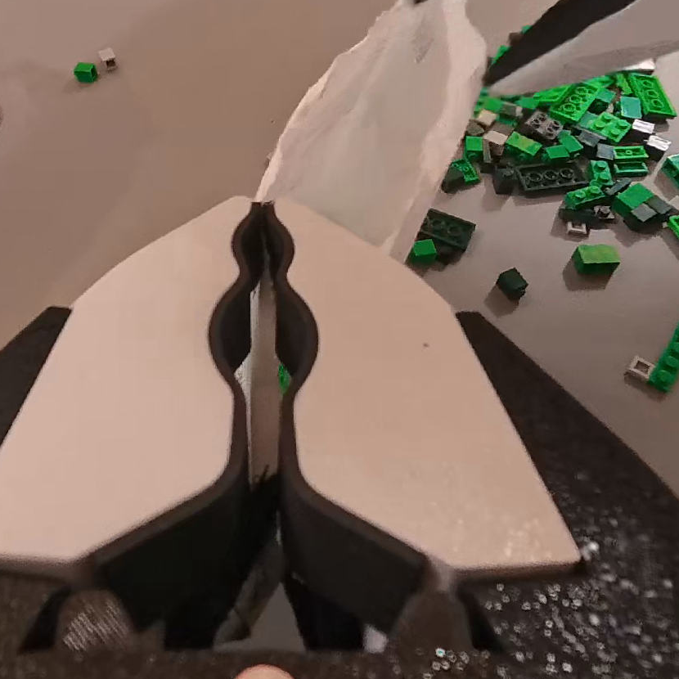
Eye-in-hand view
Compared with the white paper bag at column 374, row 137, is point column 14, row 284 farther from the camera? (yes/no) Yes.
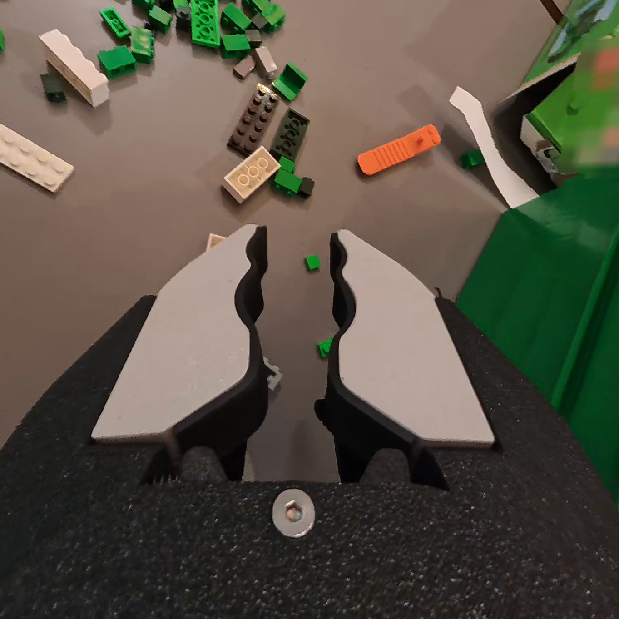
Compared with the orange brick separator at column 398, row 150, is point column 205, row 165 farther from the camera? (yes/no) No.
